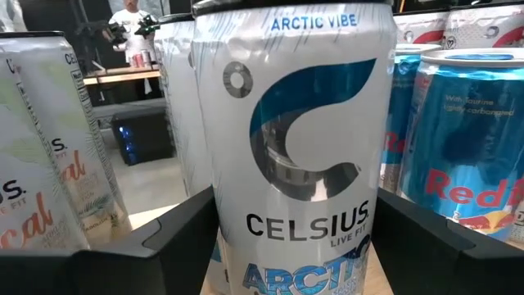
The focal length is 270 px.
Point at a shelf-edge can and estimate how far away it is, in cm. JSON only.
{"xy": [300, 148], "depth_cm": 6.5}
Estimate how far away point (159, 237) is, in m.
0.064
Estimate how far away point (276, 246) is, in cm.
7.7
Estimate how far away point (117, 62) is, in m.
2.591
